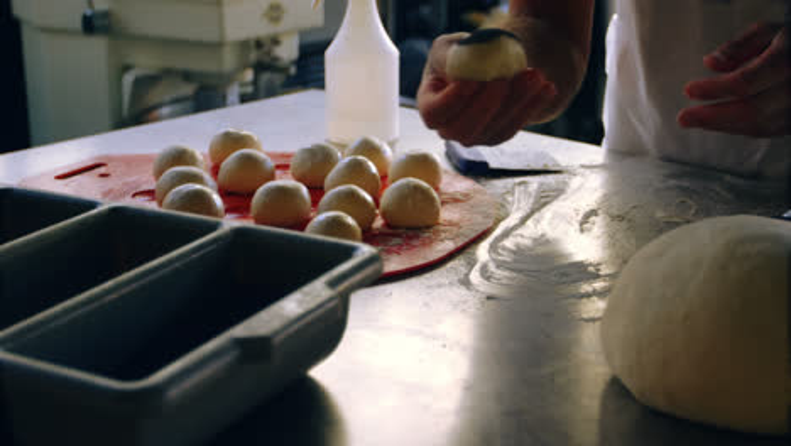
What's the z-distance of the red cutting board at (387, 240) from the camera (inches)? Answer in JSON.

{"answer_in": 37.7}

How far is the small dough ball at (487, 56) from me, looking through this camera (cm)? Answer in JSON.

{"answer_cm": 96.8}

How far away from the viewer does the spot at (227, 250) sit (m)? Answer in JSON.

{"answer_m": 0.719}

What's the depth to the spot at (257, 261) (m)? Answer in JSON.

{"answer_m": 0.717}

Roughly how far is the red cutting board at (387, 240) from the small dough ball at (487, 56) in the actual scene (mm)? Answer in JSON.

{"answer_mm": 168}

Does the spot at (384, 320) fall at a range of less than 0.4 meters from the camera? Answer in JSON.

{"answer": false}

